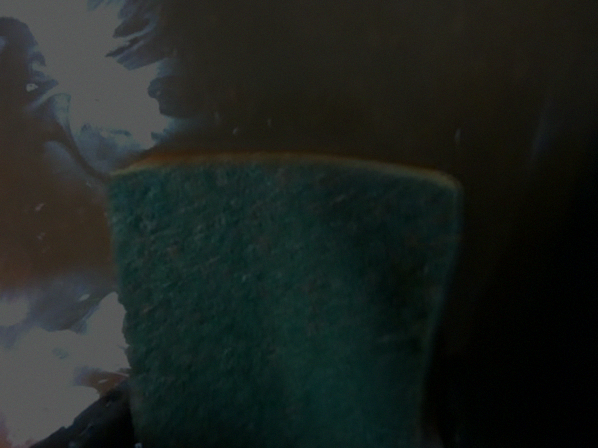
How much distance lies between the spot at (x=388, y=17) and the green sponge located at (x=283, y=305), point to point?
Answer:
0.058 m
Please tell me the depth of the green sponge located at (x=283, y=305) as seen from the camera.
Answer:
0.071 m
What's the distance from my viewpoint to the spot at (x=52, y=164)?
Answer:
0.088 m
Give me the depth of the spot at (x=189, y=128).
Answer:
0.086 m
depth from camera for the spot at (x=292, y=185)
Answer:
0.068 m
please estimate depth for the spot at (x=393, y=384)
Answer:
0.075 m
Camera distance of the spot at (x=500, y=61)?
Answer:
0.082 m
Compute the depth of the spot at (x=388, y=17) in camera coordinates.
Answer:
0.081 m
